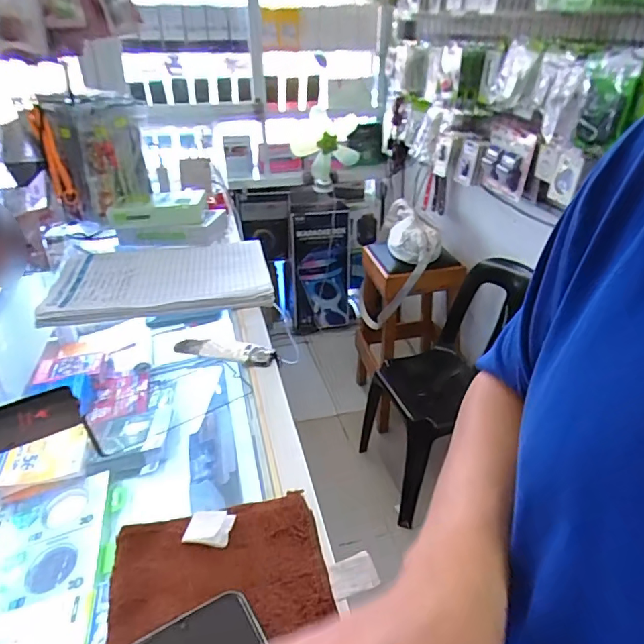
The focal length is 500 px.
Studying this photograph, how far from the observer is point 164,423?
32.29 inches

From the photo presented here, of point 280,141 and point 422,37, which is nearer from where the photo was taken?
point 422,37

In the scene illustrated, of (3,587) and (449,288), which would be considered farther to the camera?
(449,288)

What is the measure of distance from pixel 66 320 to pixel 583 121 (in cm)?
99.9

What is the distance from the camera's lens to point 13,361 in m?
1.003

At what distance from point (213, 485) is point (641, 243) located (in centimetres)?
89.4

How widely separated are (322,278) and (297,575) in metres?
2.404

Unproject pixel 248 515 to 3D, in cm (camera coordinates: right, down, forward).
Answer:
(-5.5, 14.4, 36.9)

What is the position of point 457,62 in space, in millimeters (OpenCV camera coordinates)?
(449, -859, 1638)

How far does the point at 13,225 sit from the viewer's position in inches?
31.00

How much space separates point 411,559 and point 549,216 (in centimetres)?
146.0

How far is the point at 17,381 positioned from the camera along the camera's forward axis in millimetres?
1018

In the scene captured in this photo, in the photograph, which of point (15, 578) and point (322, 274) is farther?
point (322, 274)

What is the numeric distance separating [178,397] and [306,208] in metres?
1.935

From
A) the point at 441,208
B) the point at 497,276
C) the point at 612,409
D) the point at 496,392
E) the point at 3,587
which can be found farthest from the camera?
the point at 441,208

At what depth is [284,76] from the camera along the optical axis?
2.676 m

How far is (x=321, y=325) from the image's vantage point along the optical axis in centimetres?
283.6

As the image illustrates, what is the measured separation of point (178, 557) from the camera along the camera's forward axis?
34.2cm

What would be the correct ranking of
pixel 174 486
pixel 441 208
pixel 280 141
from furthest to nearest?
pixel 280 141
pixel 441 208
pixel 174 486

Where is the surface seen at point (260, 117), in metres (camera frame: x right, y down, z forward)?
(-0.321, -1.073, 2.596)

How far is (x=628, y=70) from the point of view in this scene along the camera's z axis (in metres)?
0.911

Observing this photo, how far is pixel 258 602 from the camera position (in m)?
0.316

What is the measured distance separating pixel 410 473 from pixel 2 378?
111.1cm
